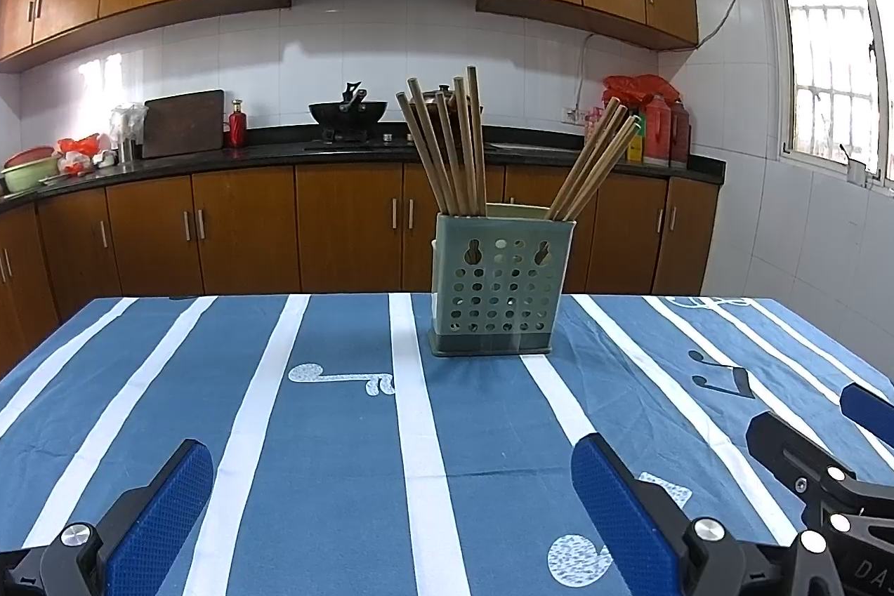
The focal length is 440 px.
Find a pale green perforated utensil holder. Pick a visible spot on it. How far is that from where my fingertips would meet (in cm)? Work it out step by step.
Where the fingertips would meet: at (391, 429), depth ≈ 13.1 cm
Pale green perforated utensil holder: at (497, 267), depth ≈ 39.6 cm
Ahead = object depth - fingertip depth = 39.6 - 13.1 = 26.5 cm
Right of the fingertips ≈ 9.8 cm
Down from the fingertips ≈ -8.0 cm
Total distance = √(ahead² + right² + down²) = √(26.5² + 9.8² + (-8.0)²) = 29.4 cm
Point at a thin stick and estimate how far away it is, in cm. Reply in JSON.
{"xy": [403, 102], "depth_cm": 30.1}
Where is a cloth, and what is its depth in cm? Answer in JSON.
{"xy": [395, 578], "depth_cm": 20.7}
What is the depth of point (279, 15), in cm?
162.1
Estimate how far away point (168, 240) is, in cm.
144.9
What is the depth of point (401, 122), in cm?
187.7
